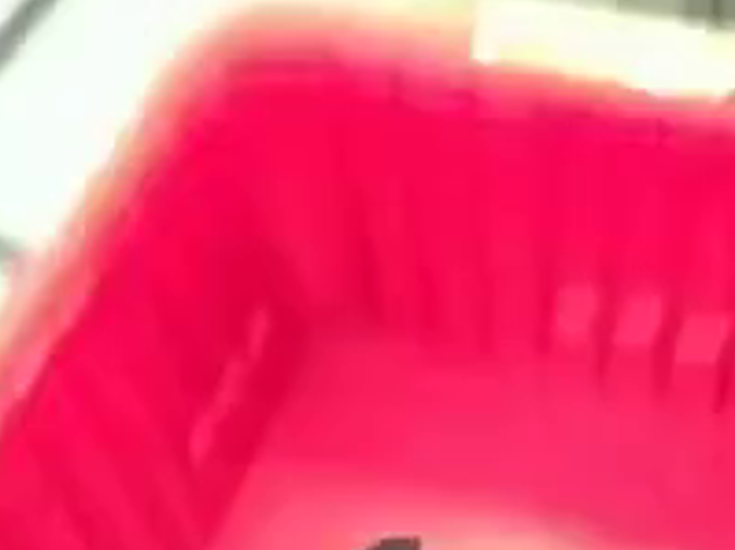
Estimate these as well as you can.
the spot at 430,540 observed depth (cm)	58
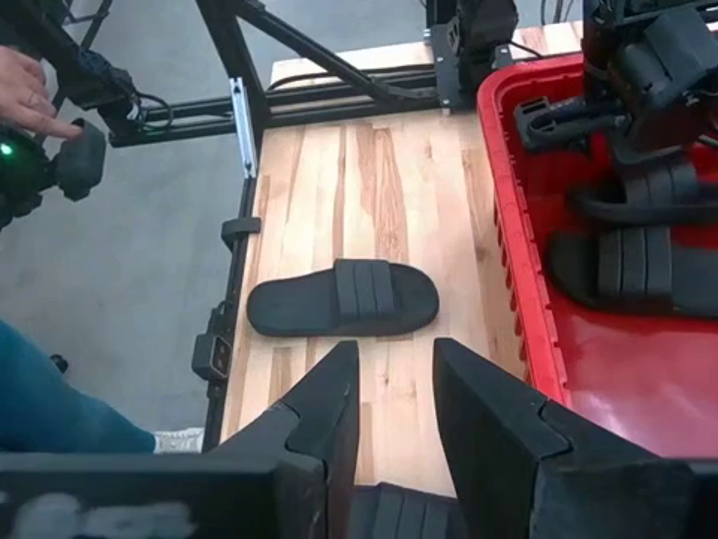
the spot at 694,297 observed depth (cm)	53
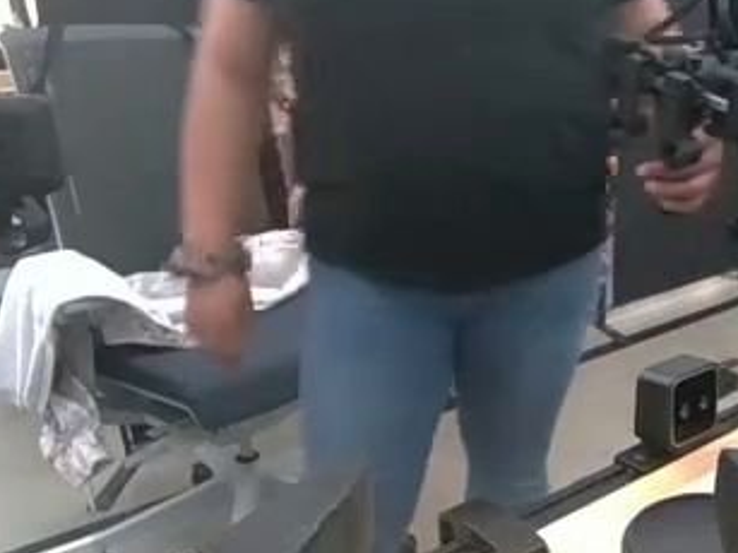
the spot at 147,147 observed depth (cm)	156
